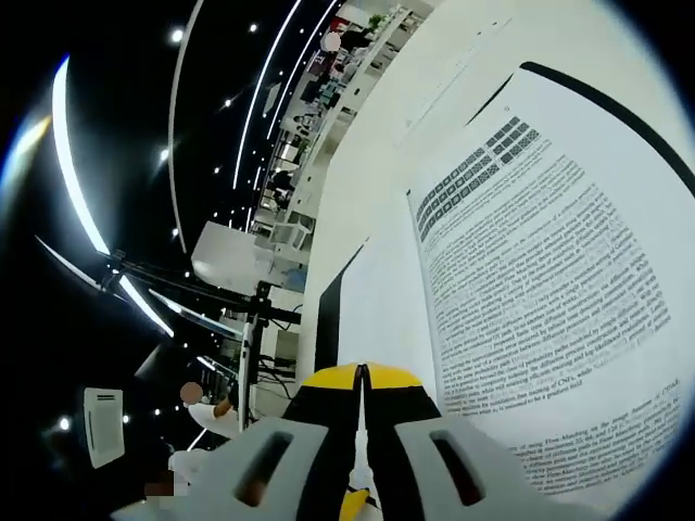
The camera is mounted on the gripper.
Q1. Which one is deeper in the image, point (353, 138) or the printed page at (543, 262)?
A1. Point (353, 138)

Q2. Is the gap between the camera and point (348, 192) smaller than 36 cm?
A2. No

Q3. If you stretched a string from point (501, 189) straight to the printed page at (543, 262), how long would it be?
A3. 5.8 cm

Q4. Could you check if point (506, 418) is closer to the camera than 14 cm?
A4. Yes

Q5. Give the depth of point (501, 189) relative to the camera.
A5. 11.9 cm

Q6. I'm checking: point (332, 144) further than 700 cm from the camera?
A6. No

